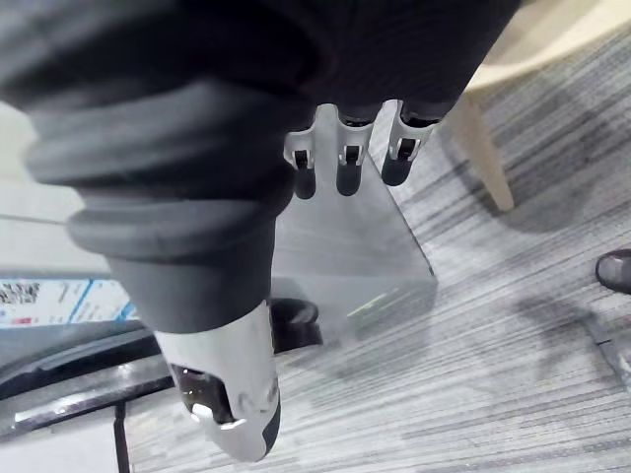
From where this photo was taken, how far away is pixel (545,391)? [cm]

50.2cm

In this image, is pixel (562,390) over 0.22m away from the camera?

yep

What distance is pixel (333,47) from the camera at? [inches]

1.9in

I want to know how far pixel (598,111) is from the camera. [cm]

47.9cm

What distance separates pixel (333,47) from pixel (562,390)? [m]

0.664m

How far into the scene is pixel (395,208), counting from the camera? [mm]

674mm

